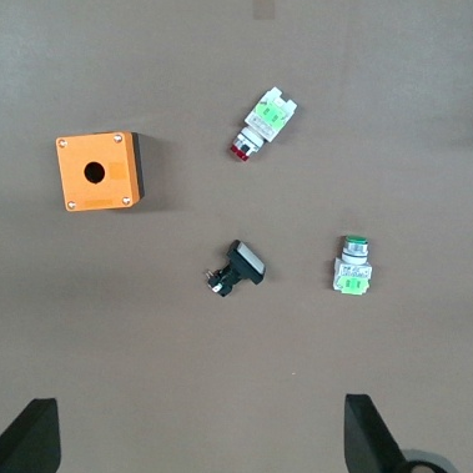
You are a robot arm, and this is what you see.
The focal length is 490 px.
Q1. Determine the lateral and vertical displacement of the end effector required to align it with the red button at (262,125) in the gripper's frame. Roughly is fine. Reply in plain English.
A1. To center the red button at (262,125) on the tool axis, the gripper moves 2 in to the right and 5 in up.

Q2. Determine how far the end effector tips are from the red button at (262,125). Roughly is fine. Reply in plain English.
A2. The red button at (262,125) sits 15 in from the gripper's fingertips.

